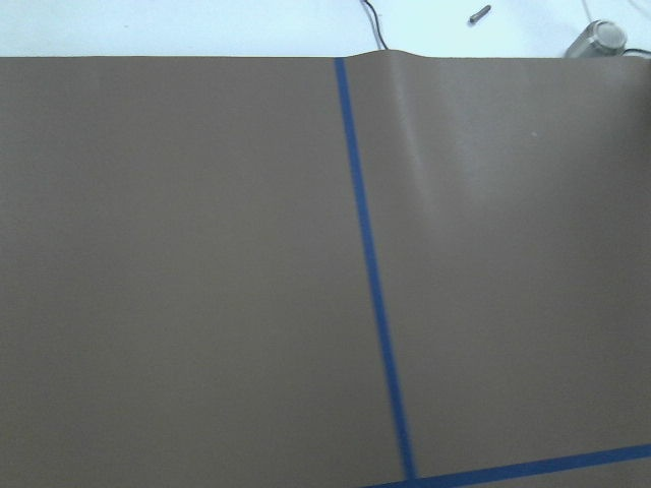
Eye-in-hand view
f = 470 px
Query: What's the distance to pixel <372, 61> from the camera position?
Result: 48.4 cm.
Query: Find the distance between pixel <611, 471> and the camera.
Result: 40.1 cm.
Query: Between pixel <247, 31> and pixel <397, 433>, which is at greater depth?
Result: Pixel <247, 31>.
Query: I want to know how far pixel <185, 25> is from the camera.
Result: 58.0 cm.
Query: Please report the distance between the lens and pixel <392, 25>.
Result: 63.3 cm.
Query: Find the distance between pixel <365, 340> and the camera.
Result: 40.2 cm.
